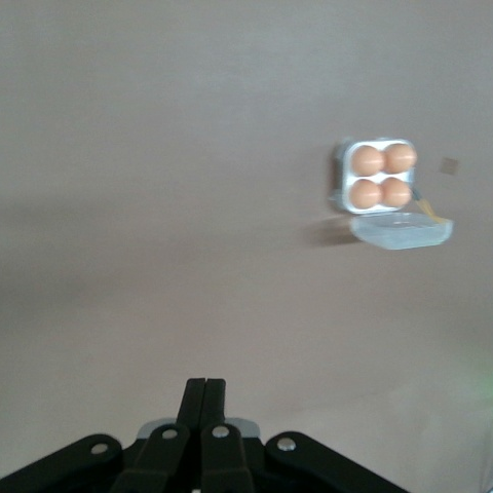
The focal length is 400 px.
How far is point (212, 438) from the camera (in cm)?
11.5
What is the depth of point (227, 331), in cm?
60.2
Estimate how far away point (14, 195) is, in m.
0.48
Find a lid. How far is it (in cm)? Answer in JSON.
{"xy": [425, 231], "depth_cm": 49.3}
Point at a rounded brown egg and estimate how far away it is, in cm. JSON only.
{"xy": [400, 154], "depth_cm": 52.9}
